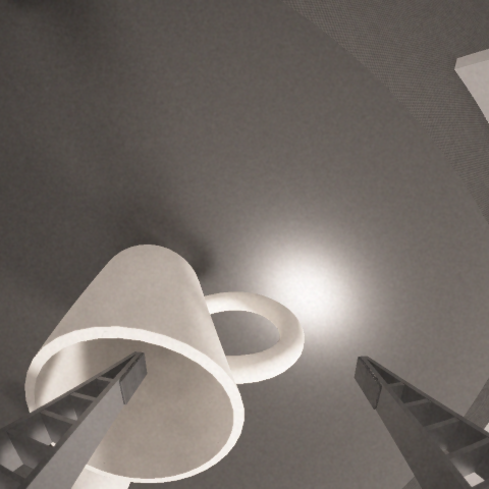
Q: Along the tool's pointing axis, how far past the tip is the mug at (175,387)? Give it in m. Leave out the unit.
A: 0.024
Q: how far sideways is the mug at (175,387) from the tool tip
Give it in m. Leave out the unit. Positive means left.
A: 0.036
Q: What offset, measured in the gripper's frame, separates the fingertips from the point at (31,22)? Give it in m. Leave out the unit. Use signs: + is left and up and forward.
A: (0.148, 0.192, 0.027)
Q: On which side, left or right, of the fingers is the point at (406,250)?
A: right
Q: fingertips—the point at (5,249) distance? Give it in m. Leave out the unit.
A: 0.165
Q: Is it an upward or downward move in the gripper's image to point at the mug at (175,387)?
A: down
